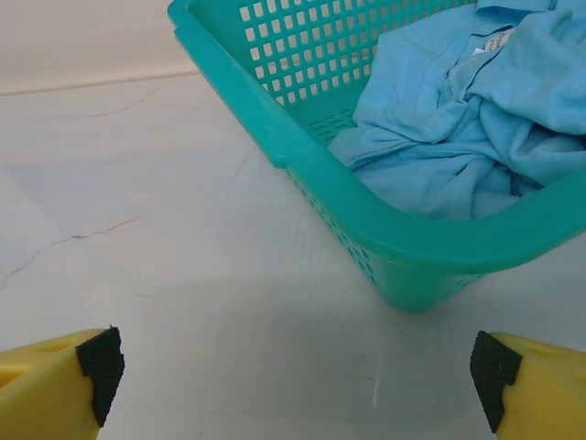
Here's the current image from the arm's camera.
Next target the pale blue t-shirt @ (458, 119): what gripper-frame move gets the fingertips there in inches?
right: 3.9 inches, up: 1.1 inches, forward: 6.1 inches
